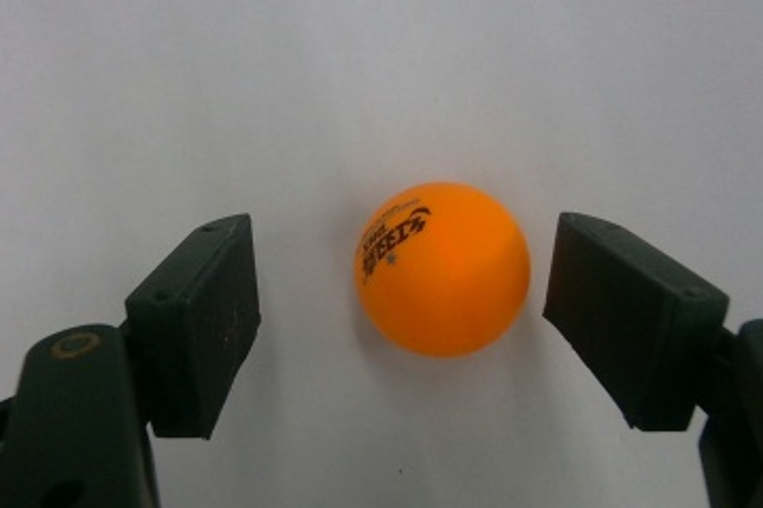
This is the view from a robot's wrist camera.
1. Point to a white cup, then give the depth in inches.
Not found.
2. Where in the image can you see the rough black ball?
Not visible.
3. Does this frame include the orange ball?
Yes.
